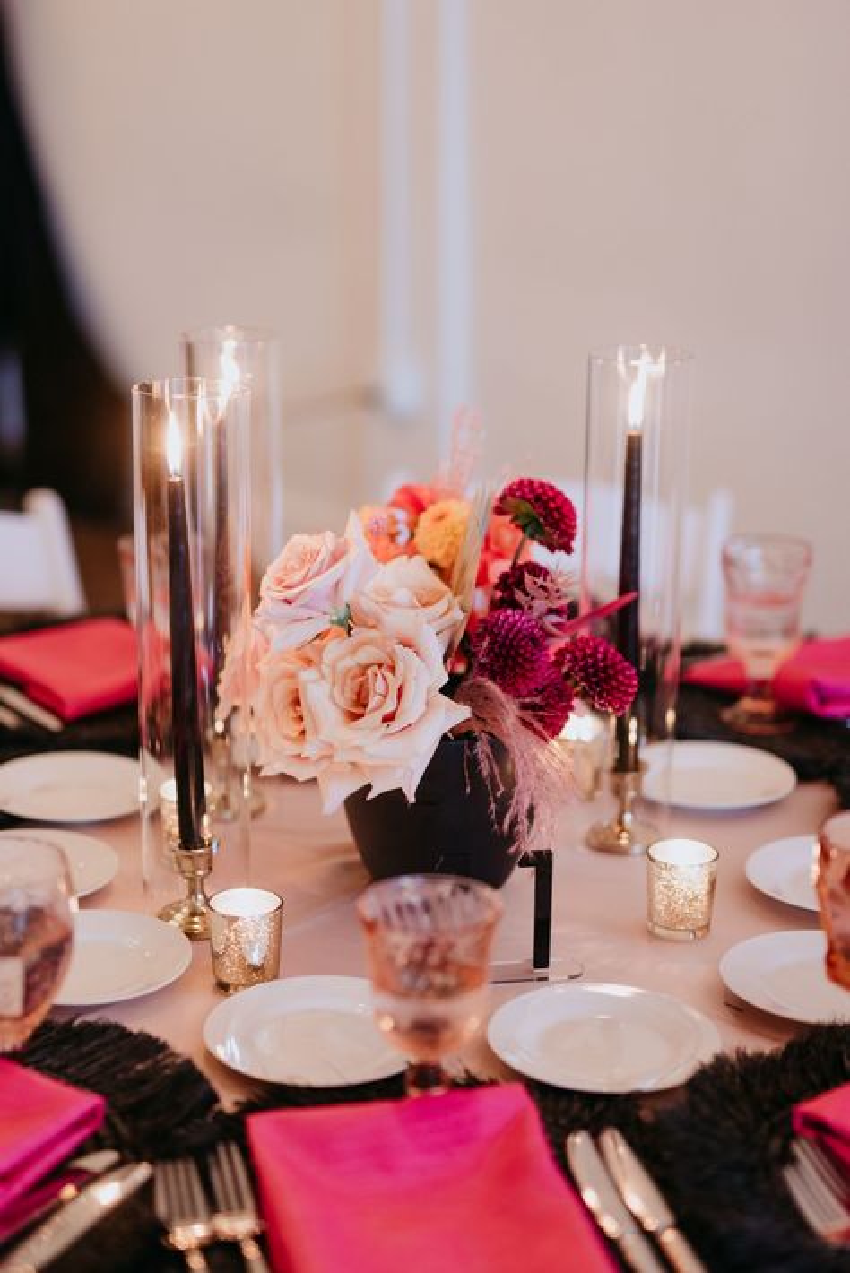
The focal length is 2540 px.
Not the length, the width: how wide is the glass hurricane candle holder located at (192, 630) in metres? Tell me briefly. I'd put it at 0.08 metres.
the gold mercury glass votive located at (244, 936) how wide
Answer in metres. Tell me briefly. About 0.05 metres, judging by the image.
How far off is the gold mercury glass votive located at (244, 936) from whoever took this picture in metres? Tell me briefly. Around 1.73 metres.
What's the black ceramic vase's width in metres? Tell me briefly. The black ceramic vase: about 0.12 metres.
Which is of larger size, the black taper candle located at (183, 671) or the blush drinking glass located at (429, 967)? Tell me briefly. The black taper candle.
